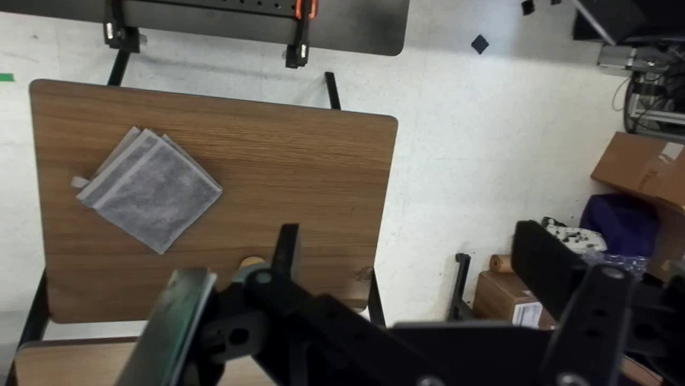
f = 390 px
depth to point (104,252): 0.71 m
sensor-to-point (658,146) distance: 1.65 m
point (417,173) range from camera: 1.68 m
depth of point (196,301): 0.10 m
